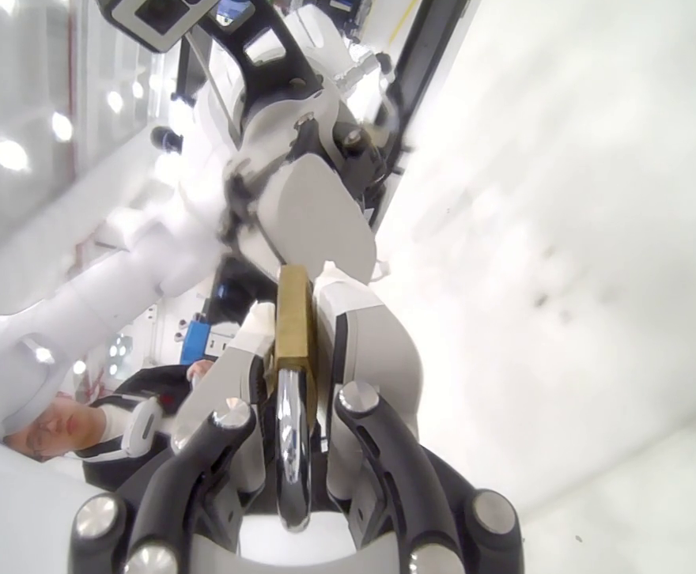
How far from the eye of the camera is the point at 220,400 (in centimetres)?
8.6

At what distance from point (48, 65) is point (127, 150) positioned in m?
1.396

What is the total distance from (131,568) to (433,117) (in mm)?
567

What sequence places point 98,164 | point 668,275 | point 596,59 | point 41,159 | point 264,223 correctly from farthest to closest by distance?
1. point 98,164
2. point 41,159
3. point 596,59
4. point 668,275
5. point 264,223

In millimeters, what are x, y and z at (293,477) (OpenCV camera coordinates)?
(-12, 41, 77)

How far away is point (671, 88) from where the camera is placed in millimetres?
220

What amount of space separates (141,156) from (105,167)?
0.523 metres

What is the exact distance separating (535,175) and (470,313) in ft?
0.386

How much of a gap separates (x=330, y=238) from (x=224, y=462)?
0.098 m

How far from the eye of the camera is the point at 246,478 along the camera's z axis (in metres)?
0.077

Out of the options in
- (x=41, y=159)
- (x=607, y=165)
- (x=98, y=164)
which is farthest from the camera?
(x=98, y=164)

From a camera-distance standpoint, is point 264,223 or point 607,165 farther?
point 607,165

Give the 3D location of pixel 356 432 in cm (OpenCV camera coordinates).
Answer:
(0.2, 3.0, 7.7)

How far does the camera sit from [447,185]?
0.443 metres

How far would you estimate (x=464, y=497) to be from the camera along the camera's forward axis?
2.92 inches

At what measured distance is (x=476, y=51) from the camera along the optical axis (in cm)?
45.7

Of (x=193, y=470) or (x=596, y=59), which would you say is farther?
(x=596, y=59)

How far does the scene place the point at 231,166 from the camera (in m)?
0.207

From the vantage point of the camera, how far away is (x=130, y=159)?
5.212m

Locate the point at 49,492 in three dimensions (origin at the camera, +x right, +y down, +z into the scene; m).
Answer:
(-0.262, 0.180, 0.287)

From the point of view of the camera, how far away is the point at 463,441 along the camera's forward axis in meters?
0.302

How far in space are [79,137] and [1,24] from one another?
1453 mm

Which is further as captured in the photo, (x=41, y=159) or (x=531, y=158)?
(x=41, y=159)
